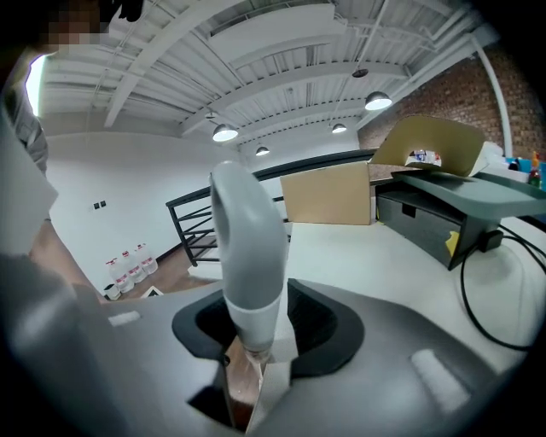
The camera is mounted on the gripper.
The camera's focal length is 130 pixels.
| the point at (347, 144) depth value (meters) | 4.88 |
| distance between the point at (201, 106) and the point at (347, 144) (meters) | 5.82 |
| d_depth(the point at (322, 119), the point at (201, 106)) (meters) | 2.31 |
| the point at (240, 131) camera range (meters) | 4.14 |
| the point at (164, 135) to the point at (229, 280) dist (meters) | 3.82 |
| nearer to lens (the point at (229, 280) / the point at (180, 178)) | point at (229, 280) |
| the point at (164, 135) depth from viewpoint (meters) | 2.22 |
